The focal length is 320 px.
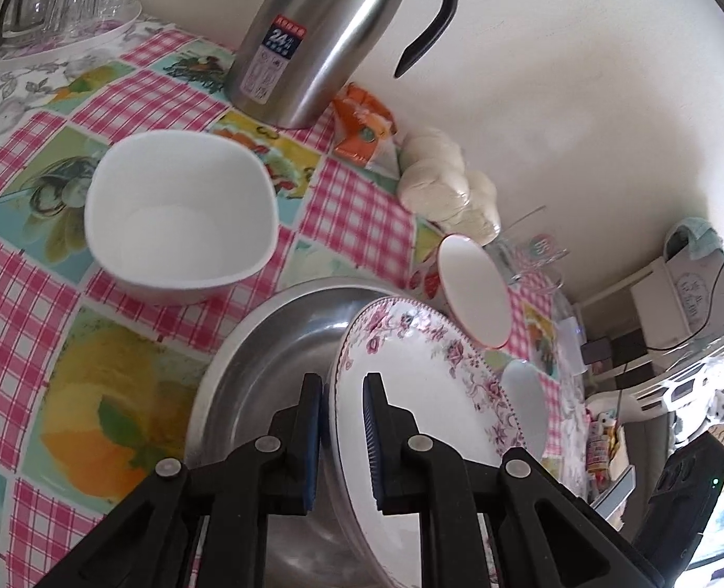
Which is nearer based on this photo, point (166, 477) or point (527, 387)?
point (166, 477)

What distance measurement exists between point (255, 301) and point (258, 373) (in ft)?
0.261

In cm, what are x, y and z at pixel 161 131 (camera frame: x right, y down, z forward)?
(-11.9, -10.0, 14.9)

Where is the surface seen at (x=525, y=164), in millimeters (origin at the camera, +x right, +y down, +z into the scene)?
(285, -223, 471)

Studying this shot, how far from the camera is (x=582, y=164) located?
1.437 ft

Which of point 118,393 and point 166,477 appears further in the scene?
point 118,393

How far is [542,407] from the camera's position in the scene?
30.1 centimetres

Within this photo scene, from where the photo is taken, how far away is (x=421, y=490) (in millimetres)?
66

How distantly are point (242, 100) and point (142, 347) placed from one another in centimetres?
26.5

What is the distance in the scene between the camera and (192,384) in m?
0.167

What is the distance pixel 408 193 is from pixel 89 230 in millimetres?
310

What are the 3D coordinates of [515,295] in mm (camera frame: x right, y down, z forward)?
(246, 1, 471)

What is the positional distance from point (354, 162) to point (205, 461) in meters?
0.333

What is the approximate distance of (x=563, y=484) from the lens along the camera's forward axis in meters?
0.374

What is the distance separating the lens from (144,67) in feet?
0.746

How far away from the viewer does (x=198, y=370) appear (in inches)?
6.82

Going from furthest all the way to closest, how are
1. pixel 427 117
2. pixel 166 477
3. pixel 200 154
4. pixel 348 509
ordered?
pixel 427 117
pixel 200 154
pixel 348 509
pixel 166 477

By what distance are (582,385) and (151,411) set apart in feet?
2.403

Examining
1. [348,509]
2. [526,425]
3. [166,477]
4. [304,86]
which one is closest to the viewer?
[166,477]

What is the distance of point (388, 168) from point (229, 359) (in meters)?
0.299

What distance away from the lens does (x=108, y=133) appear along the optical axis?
7.17 inches

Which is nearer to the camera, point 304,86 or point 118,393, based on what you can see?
point 118,393

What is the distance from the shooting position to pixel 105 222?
0.429 feet
